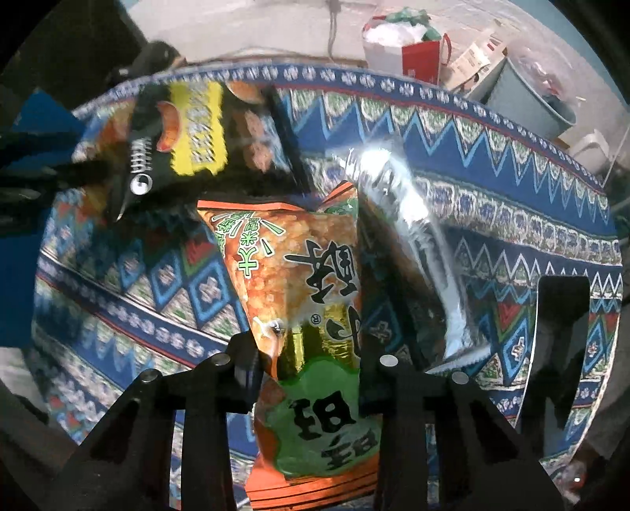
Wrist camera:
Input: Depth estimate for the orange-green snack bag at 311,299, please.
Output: The camera sees the orange-green snack bag at 311,299 at a depth of 0.081 meters.
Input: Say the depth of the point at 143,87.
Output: The camera is separated from the point at 143,87 by 0.164 meters.
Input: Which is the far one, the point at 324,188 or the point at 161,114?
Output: From the camera's viewpoint, the farther of the point at 324,188 and the point at 161,114 is the point at 324,188.
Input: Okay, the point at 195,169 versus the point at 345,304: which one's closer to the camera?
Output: Comparing how far the point at 195,169 and the point at 345,304 are from the camera, the nearer is the point at 345,304.
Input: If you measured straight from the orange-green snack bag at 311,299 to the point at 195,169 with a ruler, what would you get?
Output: Between the orange-green snack bag at 311,299 and the point at 195,169, the distance is 0.082 meters.
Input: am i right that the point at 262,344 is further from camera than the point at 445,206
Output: Nope
